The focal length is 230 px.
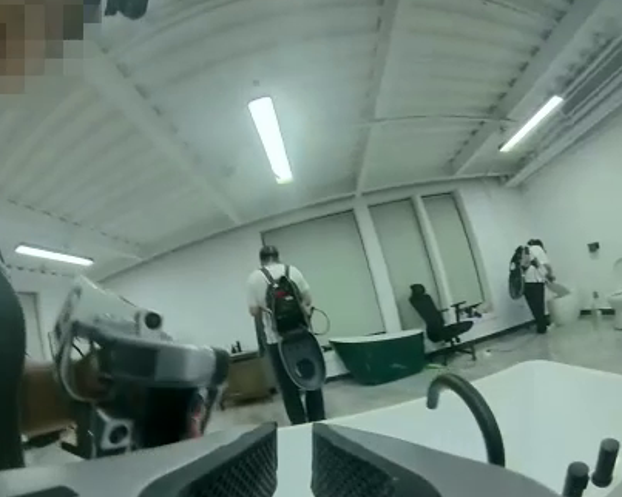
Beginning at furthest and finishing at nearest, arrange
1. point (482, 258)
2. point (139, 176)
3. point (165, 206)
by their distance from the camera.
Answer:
point (482, 258), point (165, 206), point (139, 176)

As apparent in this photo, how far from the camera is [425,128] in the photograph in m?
2.754

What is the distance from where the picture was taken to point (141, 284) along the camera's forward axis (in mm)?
3533

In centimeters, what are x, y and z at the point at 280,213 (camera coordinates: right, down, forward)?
(-49.0, -56.6, 380.6)

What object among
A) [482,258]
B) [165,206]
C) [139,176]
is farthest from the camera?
[482,258]

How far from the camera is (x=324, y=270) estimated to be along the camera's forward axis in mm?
3564

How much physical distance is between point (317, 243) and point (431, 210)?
6.600 ft

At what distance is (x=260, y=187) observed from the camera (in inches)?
126.23

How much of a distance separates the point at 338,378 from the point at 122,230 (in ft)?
12.704

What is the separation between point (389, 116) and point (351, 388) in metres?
3.194

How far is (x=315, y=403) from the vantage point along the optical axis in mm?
1652

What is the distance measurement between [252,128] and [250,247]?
1888 millimetres

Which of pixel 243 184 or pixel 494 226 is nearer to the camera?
pixel 243 184

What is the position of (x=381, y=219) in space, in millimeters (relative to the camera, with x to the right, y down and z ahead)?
(1141, -484, 3796)

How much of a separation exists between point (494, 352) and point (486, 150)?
9.648ft

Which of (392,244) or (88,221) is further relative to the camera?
(392,244)

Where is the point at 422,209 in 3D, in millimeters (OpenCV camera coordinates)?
(1809, -698, 3751)

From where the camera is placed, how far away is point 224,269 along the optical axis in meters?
3.571

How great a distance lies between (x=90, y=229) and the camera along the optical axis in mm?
2546

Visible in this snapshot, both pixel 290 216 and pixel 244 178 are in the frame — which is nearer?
pixel 244 178

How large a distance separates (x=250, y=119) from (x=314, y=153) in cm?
93.7

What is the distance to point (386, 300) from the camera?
338.6cm

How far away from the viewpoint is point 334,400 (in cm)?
220.4
